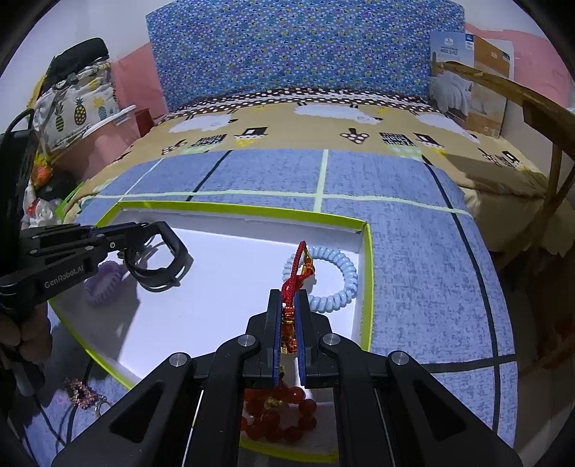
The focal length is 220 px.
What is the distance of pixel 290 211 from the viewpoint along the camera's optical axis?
166 millimetres

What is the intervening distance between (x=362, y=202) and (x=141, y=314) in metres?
0.231

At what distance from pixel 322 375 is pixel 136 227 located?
185 millimetres

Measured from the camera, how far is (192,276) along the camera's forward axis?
0.168 m

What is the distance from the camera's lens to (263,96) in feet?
3.333

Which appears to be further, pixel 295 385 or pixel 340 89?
pixel 340 89

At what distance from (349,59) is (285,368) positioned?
136.8 cm

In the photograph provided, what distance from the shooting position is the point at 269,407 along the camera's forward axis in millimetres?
86

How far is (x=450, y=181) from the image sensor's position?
0.239 meters

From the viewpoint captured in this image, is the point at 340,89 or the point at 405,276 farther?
the point at 340,89

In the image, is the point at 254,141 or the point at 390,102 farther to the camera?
the point at 390,102

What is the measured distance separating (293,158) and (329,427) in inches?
11.82

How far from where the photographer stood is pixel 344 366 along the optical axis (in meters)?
0.064

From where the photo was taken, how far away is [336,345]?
0.075 meters

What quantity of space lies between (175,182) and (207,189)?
0.070 meters

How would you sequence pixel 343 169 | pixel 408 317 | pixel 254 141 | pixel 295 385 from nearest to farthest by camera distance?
pixel 295 385, pixel 408 317, pixel 343 169, pixel 254 141

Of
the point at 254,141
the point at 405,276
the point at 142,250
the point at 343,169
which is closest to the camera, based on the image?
the point at 405,276

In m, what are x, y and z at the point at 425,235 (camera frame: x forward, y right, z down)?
(0.177, 0.130, -0.005)

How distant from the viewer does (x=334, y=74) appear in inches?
38.00

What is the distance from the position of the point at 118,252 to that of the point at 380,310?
244 mm

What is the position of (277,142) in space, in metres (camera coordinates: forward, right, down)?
(0.531, -0.021, -0.255)

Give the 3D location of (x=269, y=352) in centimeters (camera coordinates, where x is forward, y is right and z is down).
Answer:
(7.6, -0.6, 4.2)

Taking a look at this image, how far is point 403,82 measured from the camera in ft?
2.978
